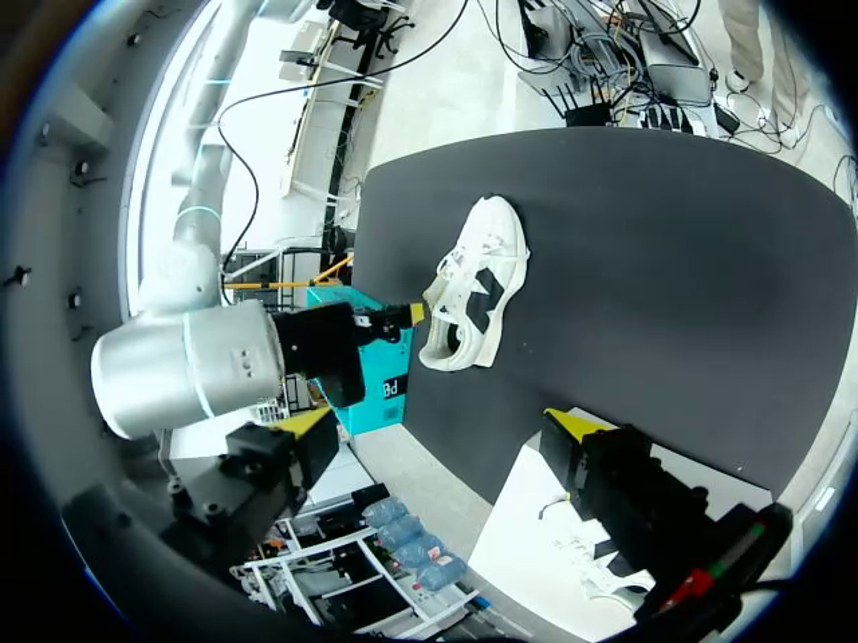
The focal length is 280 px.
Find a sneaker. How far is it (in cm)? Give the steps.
Position in the image: (476, 288)
Edge pixels: (442, 370), (506, 201)
Span in the image = √((506 - 442)² + (370 - 201)²) = 181 px
Real span ≈ 27.8 cm
Depth = focal length × real span / span in the image = 280 × 27.8 / 181 = 43.0 cm
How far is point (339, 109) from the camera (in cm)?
268.6
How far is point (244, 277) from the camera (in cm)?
234.9
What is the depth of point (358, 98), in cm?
273.5
